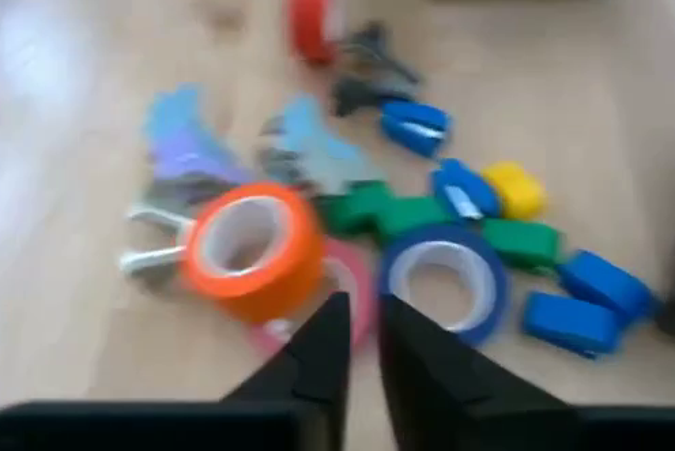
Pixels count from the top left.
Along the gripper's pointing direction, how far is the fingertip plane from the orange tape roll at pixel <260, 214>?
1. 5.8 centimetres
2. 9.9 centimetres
2
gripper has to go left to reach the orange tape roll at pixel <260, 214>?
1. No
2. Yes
2
